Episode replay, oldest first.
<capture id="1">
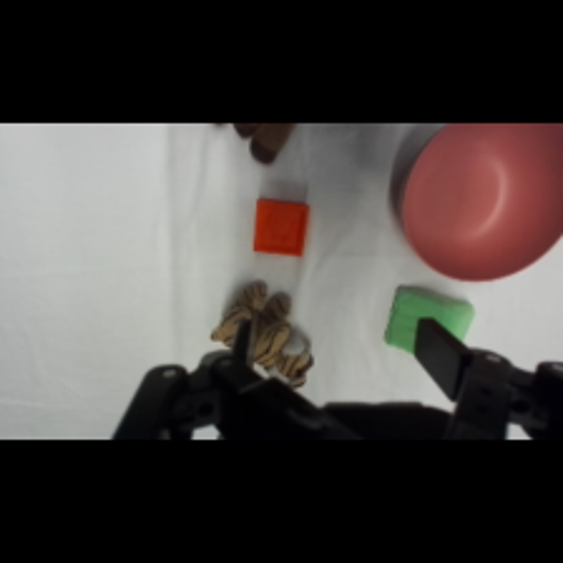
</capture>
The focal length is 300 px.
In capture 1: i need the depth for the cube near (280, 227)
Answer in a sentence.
From the lens, the cube near (280, 227) is about 33.3 centimetres away.
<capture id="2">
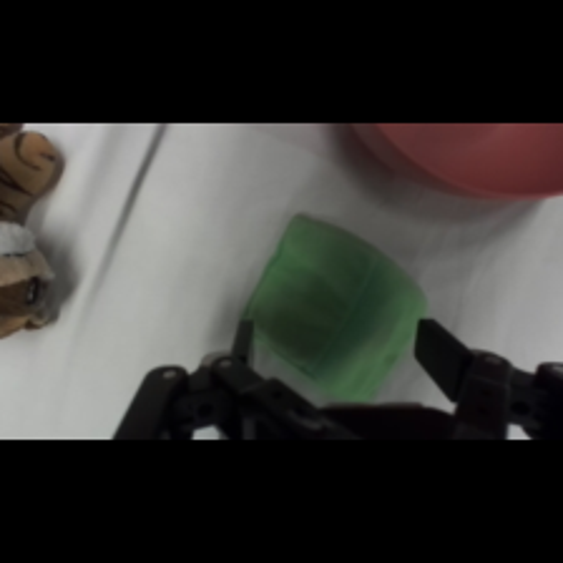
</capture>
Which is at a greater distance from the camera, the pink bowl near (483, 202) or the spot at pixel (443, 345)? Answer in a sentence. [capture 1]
Looking at the pink bowl near (483, 202) and the spot at pixel (443, 345), the one further back is the pink bowl near (483, 202).
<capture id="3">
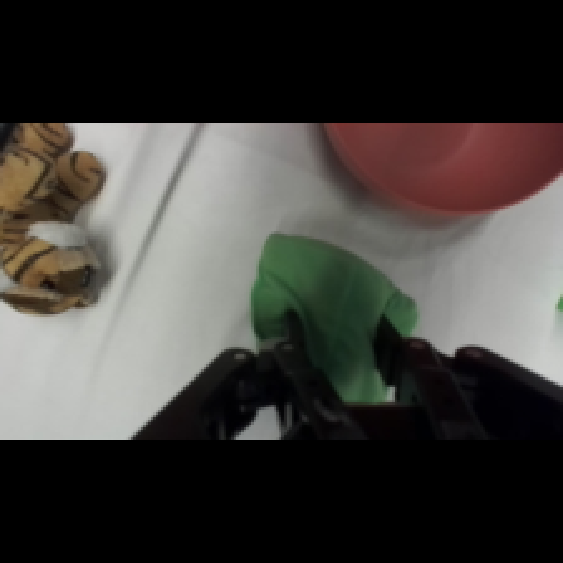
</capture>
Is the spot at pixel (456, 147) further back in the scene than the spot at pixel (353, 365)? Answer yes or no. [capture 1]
No.
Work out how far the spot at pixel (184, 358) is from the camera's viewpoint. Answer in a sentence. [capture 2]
The spot at pixel (184, 358) has a depth from the camera of 19.9 centimetres.
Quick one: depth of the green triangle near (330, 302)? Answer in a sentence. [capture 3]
The camera depth at the green triangle near (330, 302) is 15.0 centimetres.
